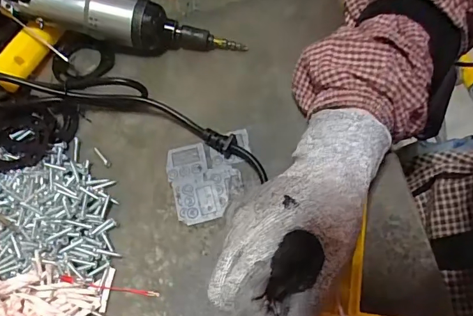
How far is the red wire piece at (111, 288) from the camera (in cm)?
31.1
